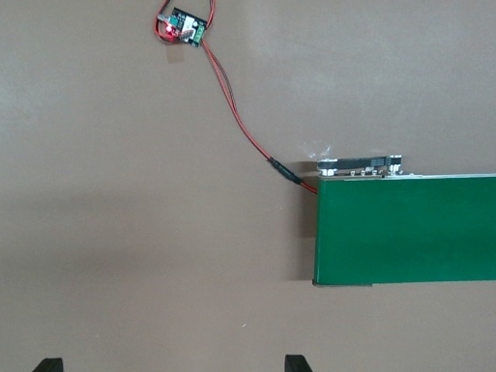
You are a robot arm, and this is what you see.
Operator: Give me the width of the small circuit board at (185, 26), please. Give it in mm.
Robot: 34
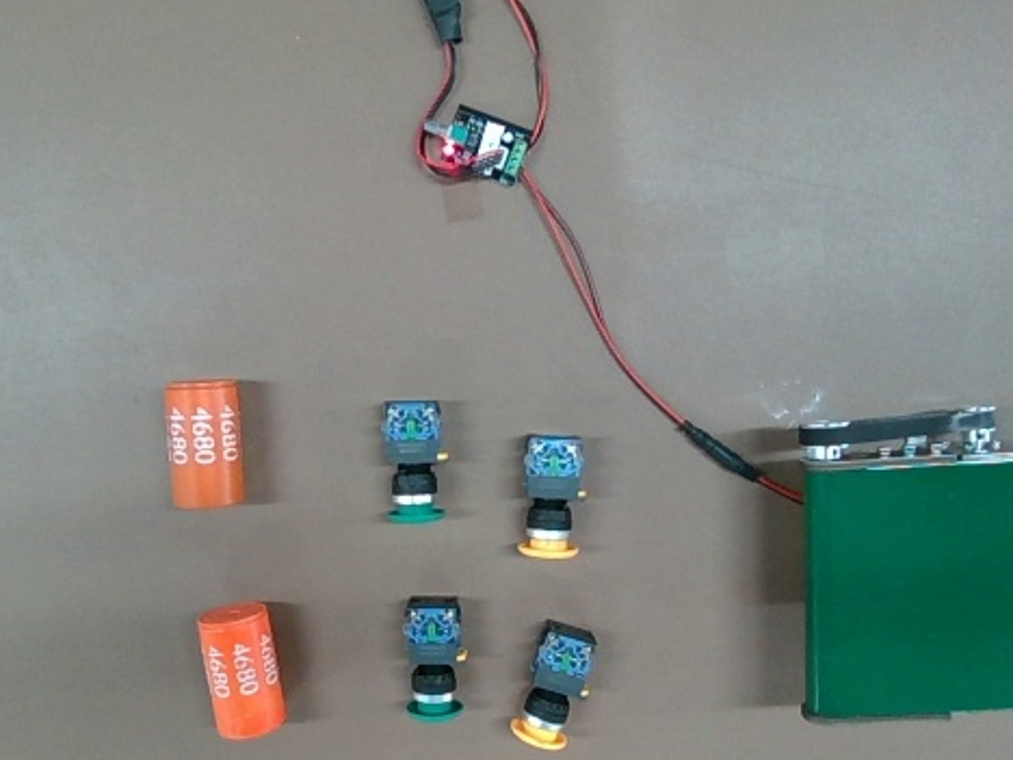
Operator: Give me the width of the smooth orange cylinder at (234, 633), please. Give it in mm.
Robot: 44
